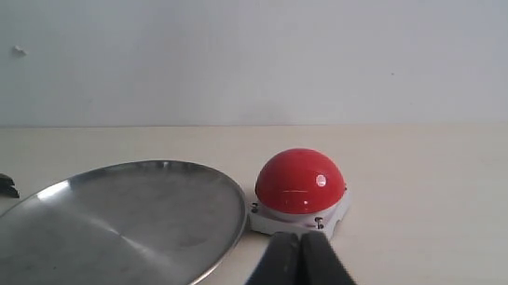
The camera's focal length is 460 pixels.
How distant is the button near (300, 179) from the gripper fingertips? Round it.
33 cm.
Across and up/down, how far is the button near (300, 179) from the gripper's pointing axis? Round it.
Right 1 cm / down 12 cm.
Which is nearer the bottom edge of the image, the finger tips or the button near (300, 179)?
The finger tips.
